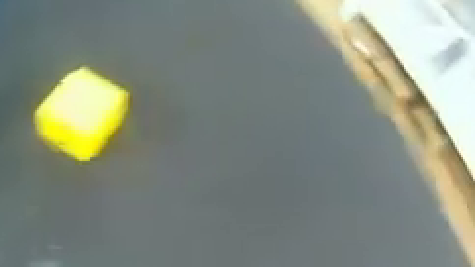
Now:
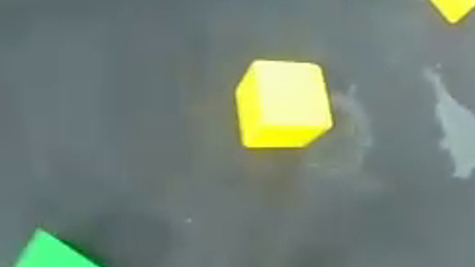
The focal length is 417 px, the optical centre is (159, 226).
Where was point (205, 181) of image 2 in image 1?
out of view
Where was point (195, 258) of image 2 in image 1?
out of view
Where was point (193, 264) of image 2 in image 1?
out of view
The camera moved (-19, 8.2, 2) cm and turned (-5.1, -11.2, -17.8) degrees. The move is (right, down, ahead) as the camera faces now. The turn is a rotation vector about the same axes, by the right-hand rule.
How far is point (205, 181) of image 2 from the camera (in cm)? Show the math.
Match in image 1: out of view, so can't triangulate
Depth by eye ≈ 18.0 cm
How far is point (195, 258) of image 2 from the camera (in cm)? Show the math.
Match in image 1: out of view, so can't triangulate
Depth by eye ≈ 17.6 cm
